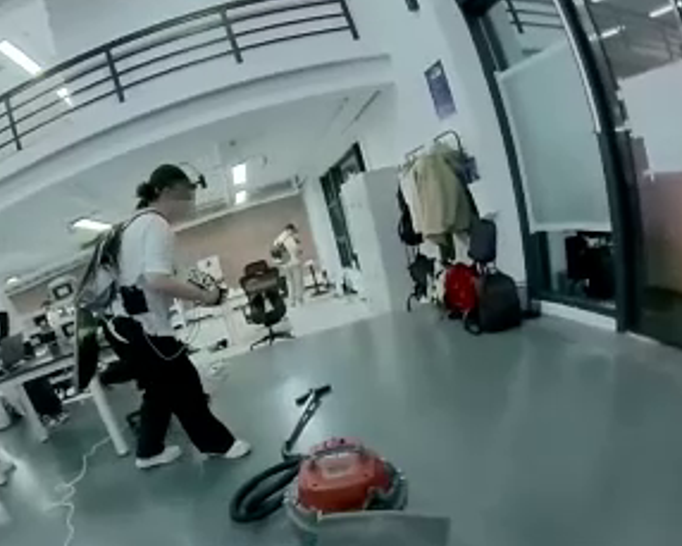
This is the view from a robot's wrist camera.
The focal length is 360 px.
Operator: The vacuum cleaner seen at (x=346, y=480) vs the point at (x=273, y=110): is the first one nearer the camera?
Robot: Yes
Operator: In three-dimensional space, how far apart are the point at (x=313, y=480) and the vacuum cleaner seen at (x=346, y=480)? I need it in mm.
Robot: 84 millimeters
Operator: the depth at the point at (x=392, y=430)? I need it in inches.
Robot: 68.5 inches
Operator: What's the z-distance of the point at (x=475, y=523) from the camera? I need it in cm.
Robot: 105.1 centimeters
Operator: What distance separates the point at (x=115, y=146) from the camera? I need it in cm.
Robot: 320.1 centimeters
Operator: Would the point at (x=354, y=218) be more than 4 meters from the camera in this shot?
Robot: Yes
